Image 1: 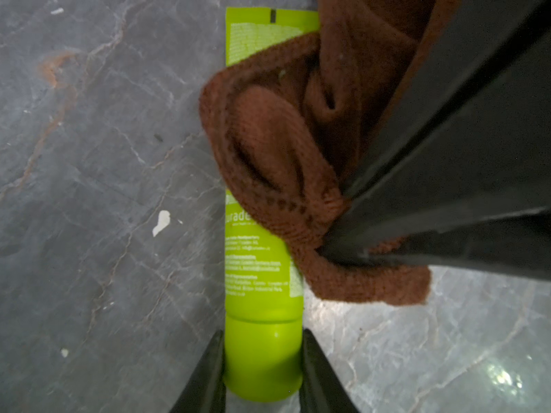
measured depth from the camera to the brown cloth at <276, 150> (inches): 3
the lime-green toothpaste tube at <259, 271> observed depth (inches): 3
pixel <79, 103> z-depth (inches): 4
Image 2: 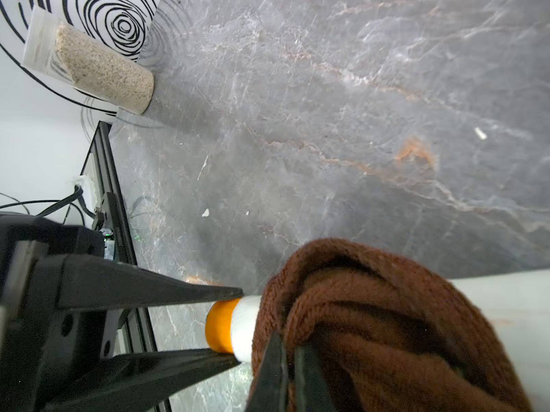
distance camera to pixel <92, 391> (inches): 4
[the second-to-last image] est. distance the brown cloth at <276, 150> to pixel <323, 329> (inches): 3
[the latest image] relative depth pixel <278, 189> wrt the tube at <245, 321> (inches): 2
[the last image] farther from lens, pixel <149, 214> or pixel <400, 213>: pixel <149, 214>
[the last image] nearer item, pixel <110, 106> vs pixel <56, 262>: pixel <56, 262>
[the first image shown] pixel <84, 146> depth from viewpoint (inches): 4
